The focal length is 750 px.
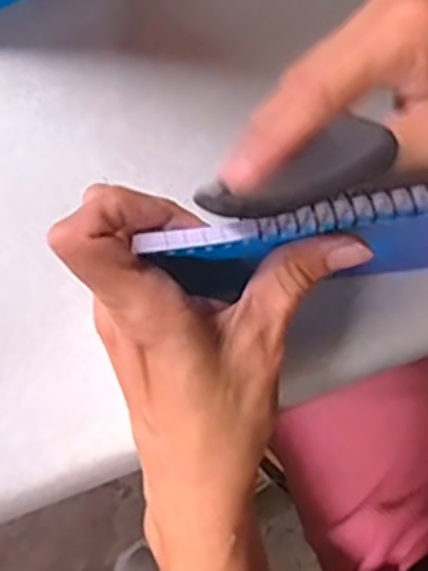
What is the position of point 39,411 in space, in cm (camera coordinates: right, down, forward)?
(-7.2, 5.2, 30.5)

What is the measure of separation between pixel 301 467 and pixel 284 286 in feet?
0.98

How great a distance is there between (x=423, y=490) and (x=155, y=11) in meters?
0.32

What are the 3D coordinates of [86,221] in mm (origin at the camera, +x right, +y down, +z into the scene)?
(-41, -20, 236)

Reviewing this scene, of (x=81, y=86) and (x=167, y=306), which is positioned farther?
(x=81, y=86)

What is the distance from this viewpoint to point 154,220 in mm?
249

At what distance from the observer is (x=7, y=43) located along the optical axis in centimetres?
34.6

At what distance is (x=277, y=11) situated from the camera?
368 millimetres

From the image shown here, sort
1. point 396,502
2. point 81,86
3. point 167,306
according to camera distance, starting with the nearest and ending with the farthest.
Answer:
point 167,306, point 81,86, point 396,502

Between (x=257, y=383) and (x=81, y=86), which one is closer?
(x=257, y=383)

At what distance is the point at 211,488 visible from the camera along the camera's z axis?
10.29 inches

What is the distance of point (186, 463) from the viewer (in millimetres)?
261

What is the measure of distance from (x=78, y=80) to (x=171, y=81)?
0.144 ft

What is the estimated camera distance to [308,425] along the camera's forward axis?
0.53m

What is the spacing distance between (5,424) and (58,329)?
1.76 inches

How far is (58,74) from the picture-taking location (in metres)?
0.34

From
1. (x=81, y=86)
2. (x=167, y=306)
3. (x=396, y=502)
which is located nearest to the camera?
(x=167, y=306)

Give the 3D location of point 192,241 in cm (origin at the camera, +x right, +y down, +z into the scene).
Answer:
(-0.8, -1.5, 25.1)

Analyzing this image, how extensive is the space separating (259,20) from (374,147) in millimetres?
164

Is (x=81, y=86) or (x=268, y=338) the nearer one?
(x=268, y=338)

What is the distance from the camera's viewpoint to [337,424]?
1.681ft

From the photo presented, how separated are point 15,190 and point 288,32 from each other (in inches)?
5.98

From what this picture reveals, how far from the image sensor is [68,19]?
0.35m
